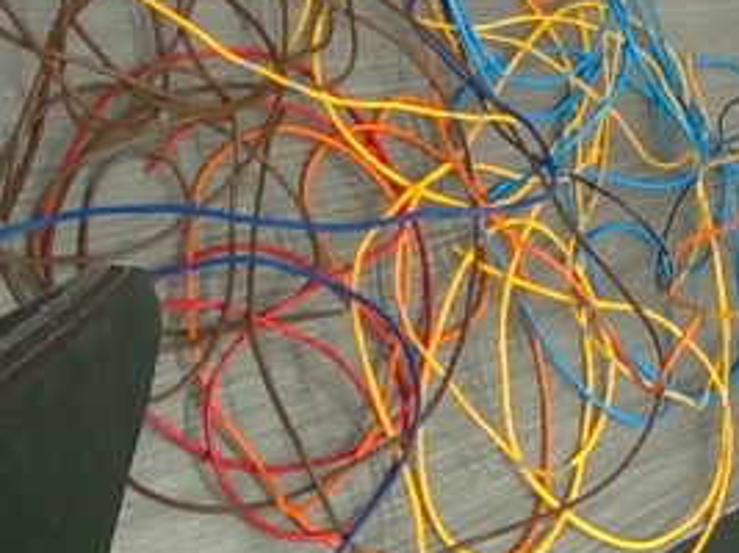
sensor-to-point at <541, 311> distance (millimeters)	368
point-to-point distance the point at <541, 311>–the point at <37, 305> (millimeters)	257
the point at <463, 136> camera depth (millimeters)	351
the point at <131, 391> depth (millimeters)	146
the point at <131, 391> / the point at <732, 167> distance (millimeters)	357
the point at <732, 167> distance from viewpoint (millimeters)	446
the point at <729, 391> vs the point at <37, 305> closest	point at <37, 305>
